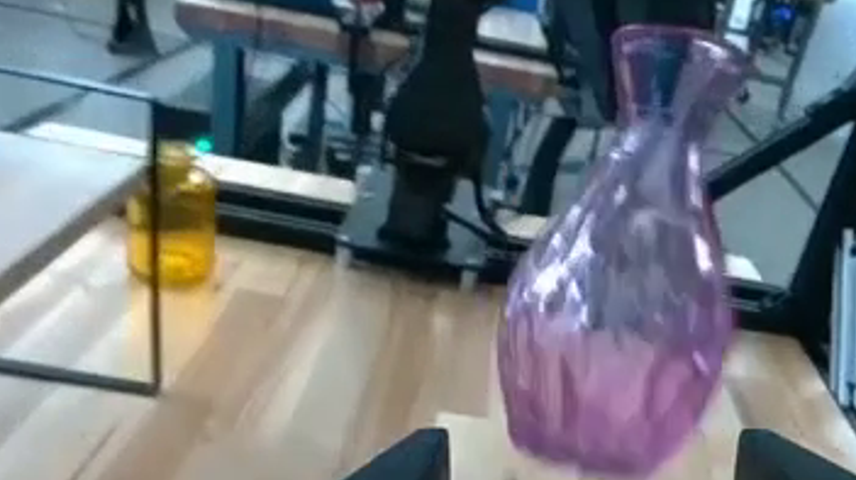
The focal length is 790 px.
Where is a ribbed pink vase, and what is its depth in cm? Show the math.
Location: (615, 325)
Edge pixels: (586, 471), (679, 30)
Span in pixels = √((679 - 586)² + (471 - 30)²) = 451 px
Actual span ≈ 11.4 cm
Depth = focal length · actual span / span in pixels = 790 · 11.4 / 451 = 20.0 cm
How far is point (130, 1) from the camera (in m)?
4.568
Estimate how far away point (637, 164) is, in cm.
19.5
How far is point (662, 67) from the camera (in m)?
0.199
